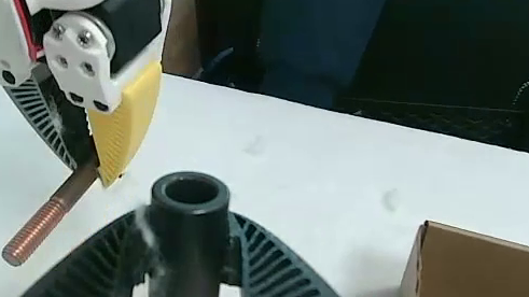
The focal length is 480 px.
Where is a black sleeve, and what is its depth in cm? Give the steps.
Location: (188, 255)
Edges: (150, 252), (230, 248)
Size in pixels = √((230 - 150)² + (252 - 248)²) = 80 px
Real size ≈ 2.0 cm
Distance = focal length × real size / size in pixels = 480 × 2.0 / 80 = 12.0 cm
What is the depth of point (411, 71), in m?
0.695
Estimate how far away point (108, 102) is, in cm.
19.0
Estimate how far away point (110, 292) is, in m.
0.098
